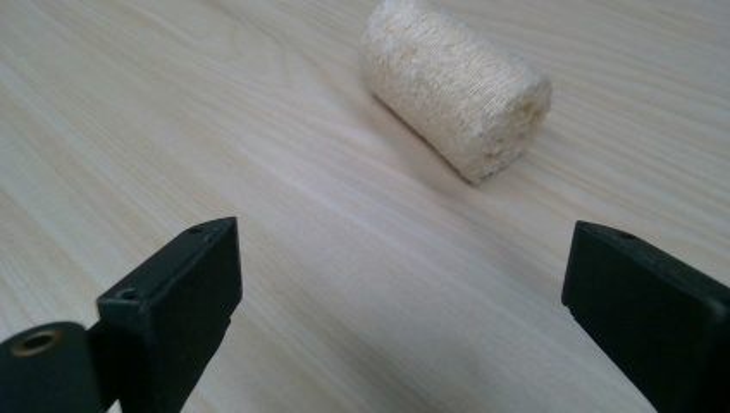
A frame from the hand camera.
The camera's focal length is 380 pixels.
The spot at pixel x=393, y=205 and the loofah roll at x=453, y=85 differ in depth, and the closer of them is the loofah roll at x=453, y=85.
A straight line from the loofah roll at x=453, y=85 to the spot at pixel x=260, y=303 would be 111 mm long.
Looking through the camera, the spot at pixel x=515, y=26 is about 233 mm away.
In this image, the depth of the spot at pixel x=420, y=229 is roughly 158 mm.
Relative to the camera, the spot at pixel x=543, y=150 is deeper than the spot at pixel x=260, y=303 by 38 mm.
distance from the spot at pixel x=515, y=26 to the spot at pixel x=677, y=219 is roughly 145 mm
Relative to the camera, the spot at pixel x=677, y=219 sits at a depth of 161 mm.
